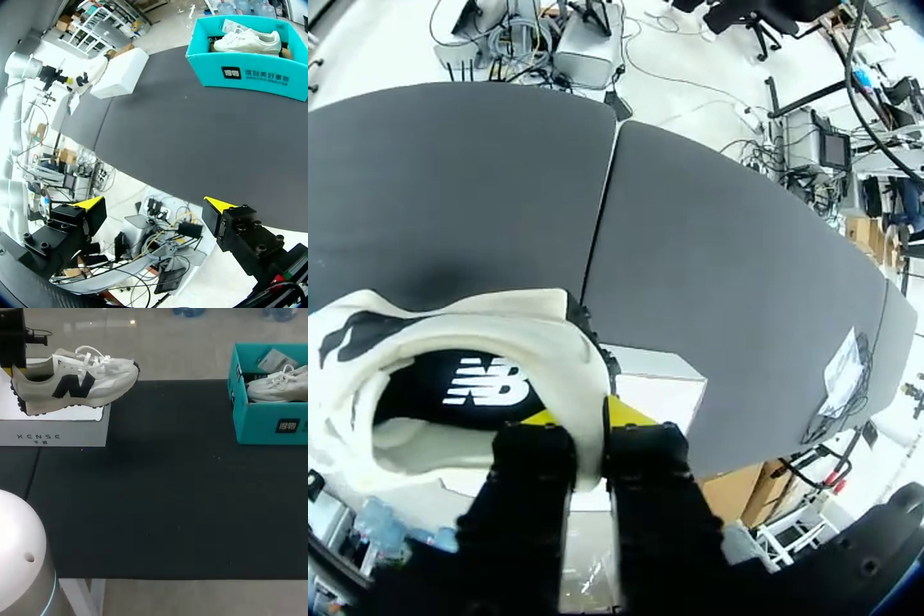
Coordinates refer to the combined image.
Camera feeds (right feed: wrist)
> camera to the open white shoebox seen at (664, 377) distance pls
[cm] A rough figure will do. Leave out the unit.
35
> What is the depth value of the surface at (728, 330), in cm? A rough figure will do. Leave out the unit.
48
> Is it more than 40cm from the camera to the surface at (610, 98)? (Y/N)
Y
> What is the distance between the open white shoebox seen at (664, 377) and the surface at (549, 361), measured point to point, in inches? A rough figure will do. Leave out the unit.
11
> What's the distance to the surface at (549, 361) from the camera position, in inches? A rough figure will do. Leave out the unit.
4
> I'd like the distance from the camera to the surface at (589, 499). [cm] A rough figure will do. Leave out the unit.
38
